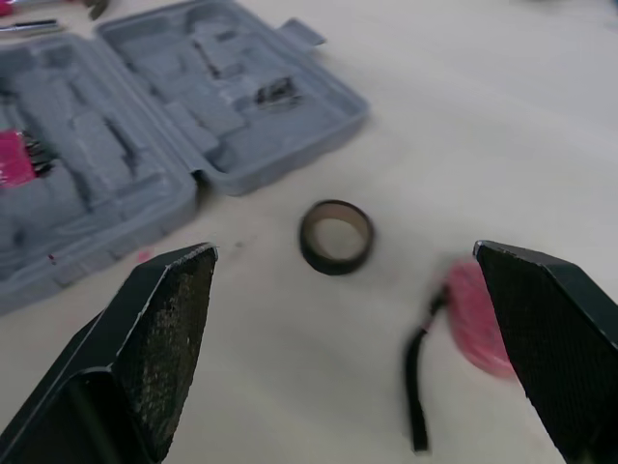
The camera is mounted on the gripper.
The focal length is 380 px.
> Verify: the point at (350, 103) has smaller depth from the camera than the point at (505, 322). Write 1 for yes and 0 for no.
0
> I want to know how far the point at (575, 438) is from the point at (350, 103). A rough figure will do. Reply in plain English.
The distance from the point at (575, 438) to the point at (350, 103) is 10 in.
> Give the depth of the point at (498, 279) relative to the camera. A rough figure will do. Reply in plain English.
The point at (498, 279) lies at roughly 4 in from the camera.
